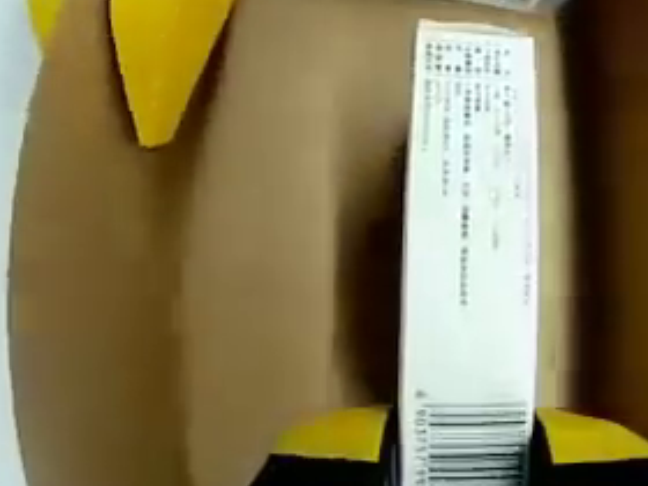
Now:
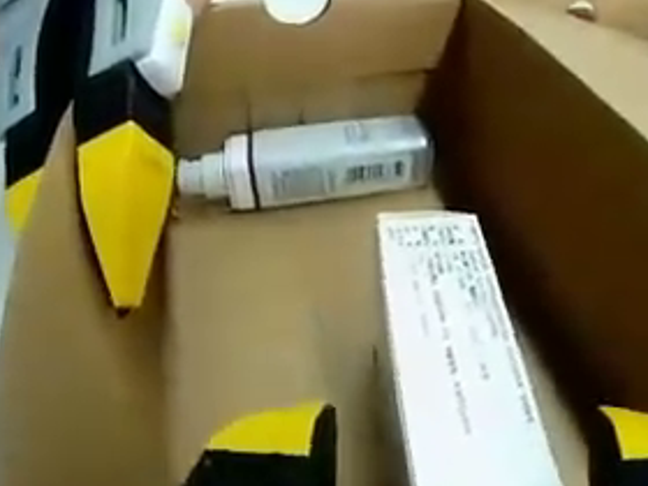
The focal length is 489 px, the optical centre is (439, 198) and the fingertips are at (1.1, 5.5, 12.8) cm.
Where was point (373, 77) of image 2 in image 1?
out of view
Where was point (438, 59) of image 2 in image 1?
out of view
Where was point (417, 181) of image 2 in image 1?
[540, 12]
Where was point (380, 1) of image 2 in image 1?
out of view
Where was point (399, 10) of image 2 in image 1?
out of view
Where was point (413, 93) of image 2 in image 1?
out of view
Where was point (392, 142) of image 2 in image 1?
out of view
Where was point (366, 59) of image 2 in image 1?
out of view
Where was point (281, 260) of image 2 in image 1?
[356, 57]
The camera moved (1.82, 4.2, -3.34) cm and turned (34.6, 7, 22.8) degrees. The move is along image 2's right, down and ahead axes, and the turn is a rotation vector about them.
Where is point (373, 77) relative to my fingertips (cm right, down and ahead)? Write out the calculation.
In image 1: out of view, so can't triangulate
Depth ≈ 21.5 cm
Right of the camera ≈ -3.0 cm
Down from the camera ≈ -5.5 cm
From the fingertips = (right, down, depth) - fingertips = (-3.0, -5.5, 21.5) - (1.1, 5.5, 12.8) = (-4.1, -11.0, 8.7) cm
Between the fingers? no
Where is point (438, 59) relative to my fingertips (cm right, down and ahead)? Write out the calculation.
In image 1: out of view, so can't triangulate
Depth ≈ 22.2 cm
Right of the camera ≈ -0.1 cm
Down from the camera ≈ -6.6 cm
From the fingertips = (right, down, depth) - fingertips = (-0.1, -6.6, 22.2) - (1.1, 5.5, 12.8) = (-1.2, -12.1, 9.4) cm
Between the fingers? no
